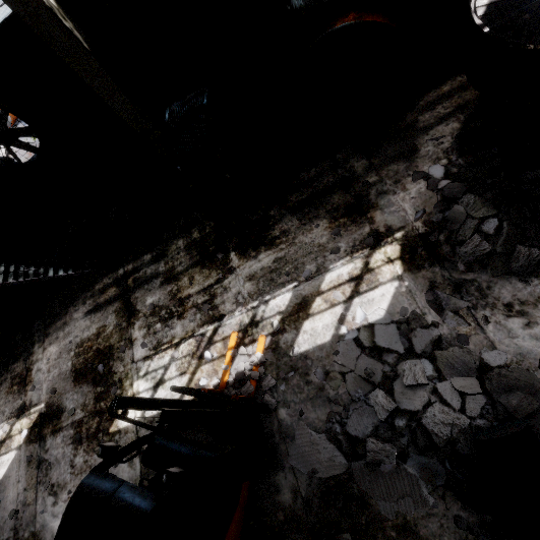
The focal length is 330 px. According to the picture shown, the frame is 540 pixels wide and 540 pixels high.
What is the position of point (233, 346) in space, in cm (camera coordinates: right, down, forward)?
(-68, 142, 598)

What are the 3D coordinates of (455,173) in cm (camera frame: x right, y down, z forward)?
(313, -163, 559)

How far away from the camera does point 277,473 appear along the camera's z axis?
491 centimetres

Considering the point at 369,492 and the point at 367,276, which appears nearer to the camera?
the point at 369,492

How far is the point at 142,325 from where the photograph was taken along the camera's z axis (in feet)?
23.3

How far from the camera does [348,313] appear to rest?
5.41 m

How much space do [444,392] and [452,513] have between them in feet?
4.67

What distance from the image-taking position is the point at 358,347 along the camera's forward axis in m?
5.14

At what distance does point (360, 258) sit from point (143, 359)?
4.81m

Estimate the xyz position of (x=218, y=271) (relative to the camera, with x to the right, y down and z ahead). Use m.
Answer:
(-1.10, 0.03, 6.84)

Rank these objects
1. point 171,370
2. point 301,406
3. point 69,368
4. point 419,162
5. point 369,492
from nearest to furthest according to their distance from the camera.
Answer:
point 369,492
point 301,406
point 419,162
point 171,370
point 69,368

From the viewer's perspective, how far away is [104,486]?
351cm

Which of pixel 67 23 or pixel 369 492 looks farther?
pixel 67 23

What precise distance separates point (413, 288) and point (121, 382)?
598cm

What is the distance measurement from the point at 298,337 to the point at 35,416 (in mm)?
6550

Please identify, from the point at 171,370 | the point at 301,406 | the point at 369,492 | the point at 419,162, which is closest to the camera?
the point at 369,492

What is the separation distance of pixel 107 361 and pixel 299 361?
4.46m

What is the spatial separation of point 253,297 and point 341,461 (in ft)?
10.0

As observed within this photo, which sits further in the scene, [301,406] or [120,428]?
[120,428]

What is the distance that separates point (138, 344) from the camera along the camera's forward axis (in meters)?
6.94

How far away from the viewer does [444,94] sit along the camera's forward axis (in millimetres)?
6283

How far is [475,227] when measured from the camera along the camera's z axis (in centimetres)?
491

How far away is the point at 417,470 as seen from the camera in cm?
426
